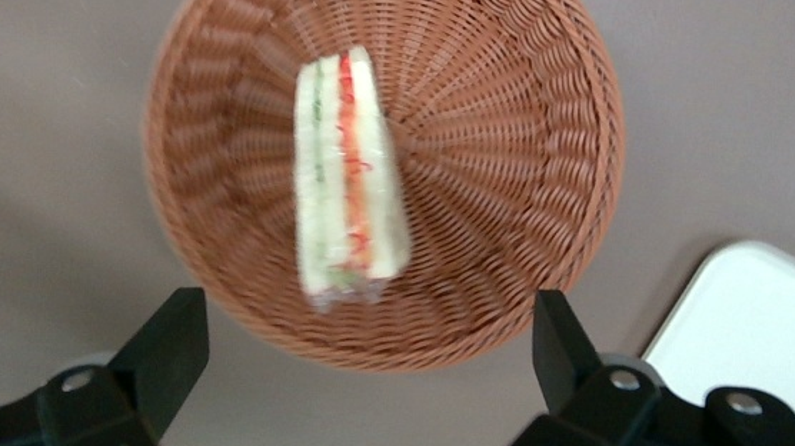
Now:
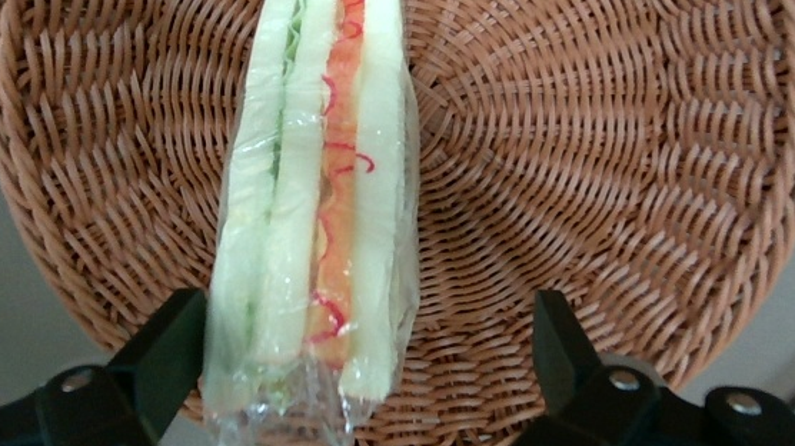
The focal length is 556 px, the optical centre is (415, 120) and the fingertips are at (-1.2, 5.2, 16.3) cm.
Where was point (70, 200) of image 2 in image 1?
[196, 224]
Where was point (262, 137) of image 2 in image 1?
[309, 163]
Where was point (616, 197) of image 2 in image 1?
[528, 172]
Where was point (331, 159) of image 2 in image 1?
[347, 167]
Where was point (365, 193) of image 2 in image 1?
[368, 181]
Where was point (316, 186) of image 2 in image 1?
[342, 182]
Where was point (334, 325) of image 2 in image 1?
[361, 244]
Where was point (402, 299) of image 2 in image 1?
[396, 235]
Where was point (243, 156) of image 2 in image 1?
[301, 173]
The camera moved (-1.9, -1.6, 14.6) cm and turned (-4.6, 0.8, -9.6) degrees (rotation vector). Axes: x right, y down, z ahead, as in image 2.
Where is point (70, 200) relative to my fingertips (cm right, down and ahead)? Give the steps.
Match in image 1: (196, 224)
Lens distortion: small
Corrected for the turn = (196, 224) rotated by (4.6, -0.8, 9.6) degrees = (178, 141)
Parallax in x = 178 - 70 = 108 px
Pixels from centre = 178 - 415 = -237 px
Depth = (focal length * move right - pixels from centre * move ahead) / parallax = (556 * (-1.9) - (-237) * 14.6) / 108 = (-1056.4 - (-3460.2)) / 108 = 2403.8 / 108 = 22.3 cm
Right of the camera = (x - centre x) * depth / focal length = (70 - 415) * 22.3 / 556 = -13.8 cm
Down from the camera = (y - centre y) * depth / focal length = (200 - 120) * 22.3 / 556 = 3.2 cm
From the fingertips = (right, down, depth) - fingertips = (-13.8, 3.2, 22.3) - (-1.2, 5.2, 16.3) = (-12.6, -2.0, 6.0) cm
Between the fingers? no
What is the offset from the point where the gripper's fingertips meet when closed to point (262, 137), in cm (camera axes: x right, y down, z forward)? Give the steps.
Match in image 1: (309, 163)
Lens distortion: small
Corrected for the turn = (309, 163) rotated by (4.6, -0.8, 9.6) degrees = (299, 100)
Parallax in x = 299 - 262 = 37 px
Pixels from centre = 299 - 415 = -116 px
Depth = (focal length * move right - pixels from centre * move ahead) / parallax = (556 * (-1.9) - (-116) * 14.6) / 37 = (-1056.4 - (-1693.6)) / 37 = 637.2 / 37 = 17.2 cm
Right of the camera = (x - centre x) * depth / focal length = (262 - 415) * 17.2 / 556 = -4.7 cm
Down from the camera = (y - centre y) * depth / focal length = (137 - 120) * 17.2 / 556 = 0.5 cm
From the fingertips = (right, down, depth) - fingertips = (-4.7, 0.5, 17.2) - (-1.2, 5.2, 16.3) = (-3.5, -4.7, 0.9) cm
Between the fingers? no
